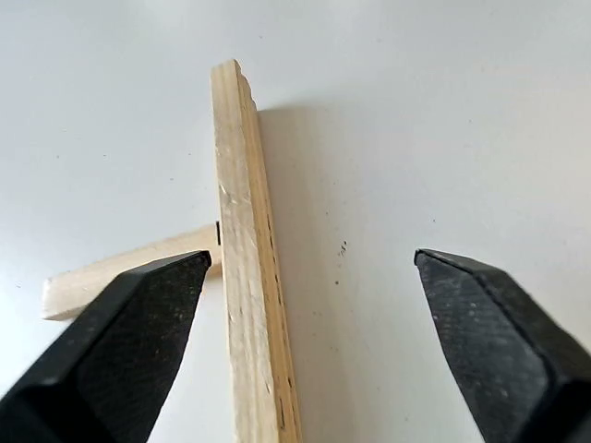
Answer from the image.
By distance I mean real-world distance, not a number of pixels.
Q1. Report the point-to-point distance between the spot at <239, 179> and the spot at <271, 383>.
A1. The direct distance between the spot at <239, 179> and the spot at <271, 383> works out to 0.093 meters.

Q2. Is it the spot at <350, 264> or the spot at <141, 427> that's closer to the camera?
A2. Comparing how far the spot at <350, 264> and the spot at <141, 427> are from the camera, the nearer is the spot at <141, 427>.

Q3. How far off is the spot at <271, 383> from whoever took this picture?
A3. Looking through the camera, the spot at <271, 383> is about 0.101 meters away.

